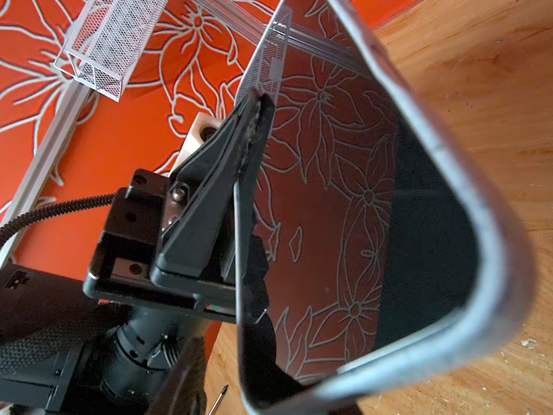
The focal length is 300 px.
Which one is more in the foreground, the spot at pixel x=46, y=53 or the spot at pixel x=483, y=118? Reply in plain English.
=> The nearer one is the spot at pixel x=483, y=118.
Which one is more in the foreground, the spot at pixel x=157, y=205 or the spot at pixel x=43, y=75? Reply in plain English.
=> The nearer one is the spot at pixel x=157, y=205.
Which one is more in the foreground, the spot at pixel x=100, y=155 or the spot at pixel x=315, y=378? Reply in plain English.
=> The nearer one is the spot at pixel x=315, y=378.
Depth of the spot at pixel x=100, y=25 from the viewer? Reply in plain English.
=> Around 0.423 m.
